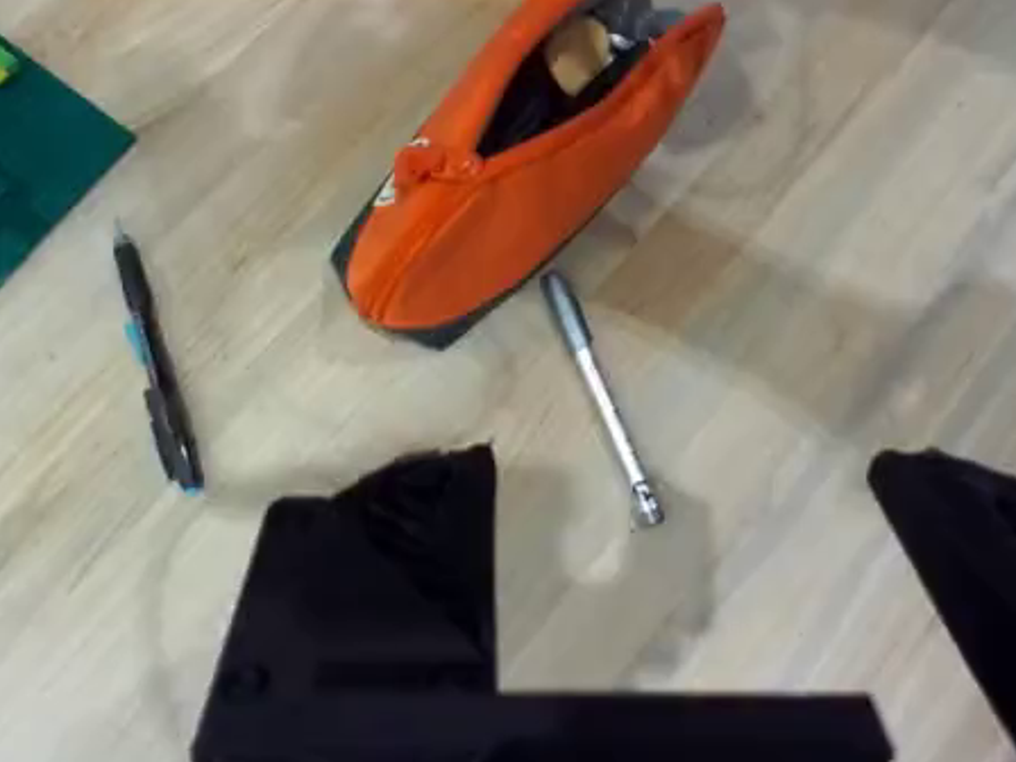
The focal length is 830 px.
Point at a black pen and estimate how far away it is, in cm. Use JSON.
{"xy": [144, 329], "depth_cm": 40.5}
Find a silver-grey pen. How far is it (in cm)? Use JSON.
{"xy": [561, 298], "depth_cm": 43.1}
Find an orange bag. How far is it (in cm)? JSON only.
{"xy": [520, 157], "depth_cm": 35.1}
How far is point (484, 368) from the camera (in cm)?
43.0
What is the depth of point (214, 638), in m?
0.39
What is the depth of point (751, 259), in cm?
45.8
